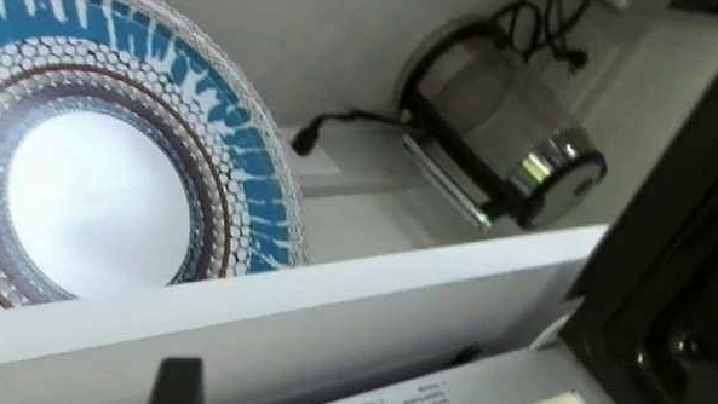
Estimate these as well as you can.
[request] depth from camera for the spot at pixel column 187, row 183
Use centimetres. Round it. Use a full sentence.
[reply] Relative to the camera, the spot at pixel column 187, row 183 sits at a depth of 80 cm.
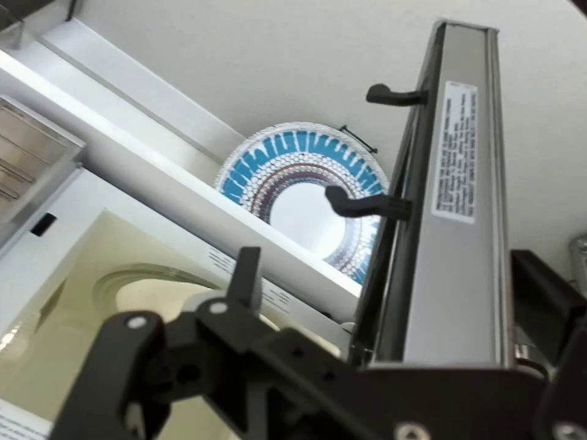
[request] depth from camera for the pale round plate at column 153, row 296
Use centimetres. Round it. Use a full sentence.
[reply] Relative to the camera, the pale round plate at column 153, row 296 sits at a depth of 56 cm.
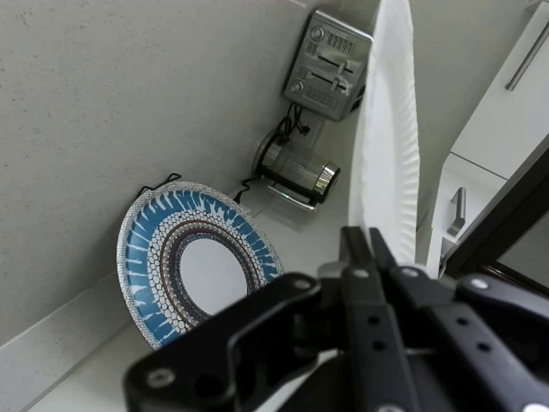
[request] depth from camera for the fluted white round plate at column 386, row 132
Use centimetres. Round it. Use a full sentence.
[reply] Relative to the camera, the fluted white round plate at column 386, row 132 sits at a depth of 17 cm.
